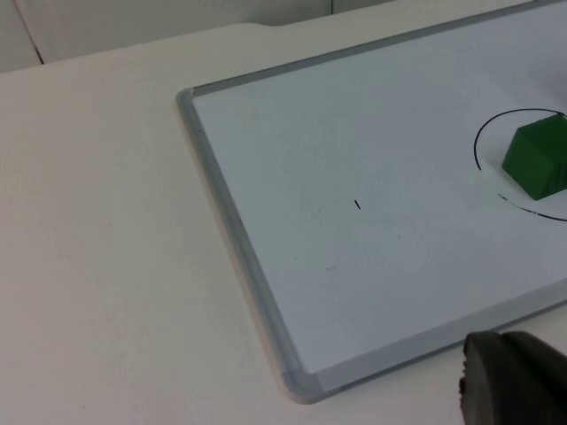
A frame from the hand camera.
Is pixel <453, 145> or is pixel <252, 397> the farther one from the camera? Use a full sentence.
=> Given pixel <453, 145> and pixel <252, 397>, the farther one from the lens is pixel <453, 145>.
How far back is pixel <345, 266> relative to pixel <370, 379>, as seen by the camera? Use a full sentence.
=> The camera's distance to pixel <345, 266> is greater than its distance to pixel <370, 379> by 64 millimetres.
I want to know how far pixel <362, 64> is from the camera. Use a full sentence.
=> The distance between the lens and pixel <362, 64> is 651 millimetres.
